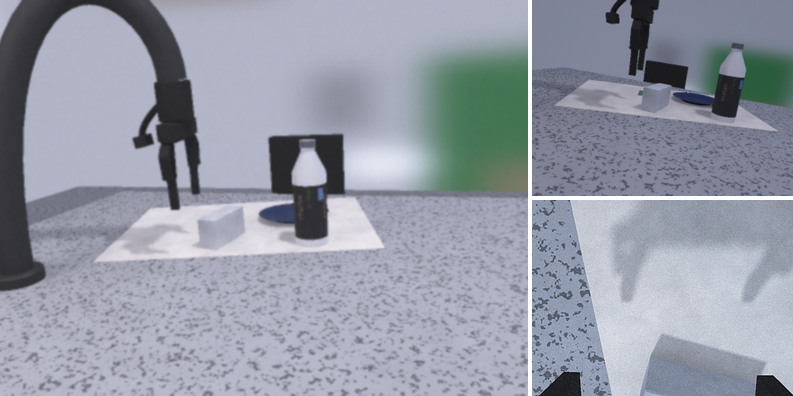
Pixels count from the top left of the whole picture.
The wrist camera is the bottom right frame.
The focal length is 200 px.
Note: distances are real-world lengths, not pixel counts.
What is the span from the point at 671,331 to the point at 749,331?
0.082 metres

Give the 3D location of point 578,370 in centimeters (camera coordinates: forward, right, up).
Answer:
(22.0, -9.2, -7.9)

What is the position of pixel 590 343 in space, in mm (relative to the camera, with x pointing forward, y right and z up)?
(214, -77, -49)

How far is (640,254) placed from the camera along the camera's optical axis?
0.197 meters

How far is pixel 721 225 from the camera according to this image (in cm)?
19.2

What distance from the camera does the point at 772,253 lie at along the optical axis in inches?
7.69

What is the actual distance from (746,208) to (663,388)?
0.180 metres

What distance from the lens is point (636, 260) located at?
198 mm

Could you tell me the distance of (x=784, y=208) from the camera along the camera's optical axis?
0.617 feet

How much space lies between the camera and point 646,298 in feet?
0.672

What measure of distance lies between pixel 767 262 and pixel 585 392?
238 mm

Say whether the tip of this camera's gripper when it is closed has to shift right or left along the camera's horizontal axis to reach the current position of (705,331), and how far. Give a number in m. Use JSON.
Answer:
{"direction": "right", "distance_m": 0.042}

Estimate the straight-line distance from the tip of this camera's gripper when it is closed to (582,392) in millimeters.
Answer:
149

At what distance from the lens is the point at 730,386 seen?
19.6 centimetres

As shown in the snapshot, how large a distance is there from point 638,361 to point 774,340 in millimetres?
147

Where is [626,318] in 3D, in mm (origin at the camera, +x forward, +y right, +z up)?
(208, -38, -21)

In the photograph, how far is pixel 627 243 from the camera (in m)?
0.196

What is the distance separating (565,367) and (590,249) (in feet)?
0.425

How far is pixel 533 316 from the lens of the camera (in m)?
0.210
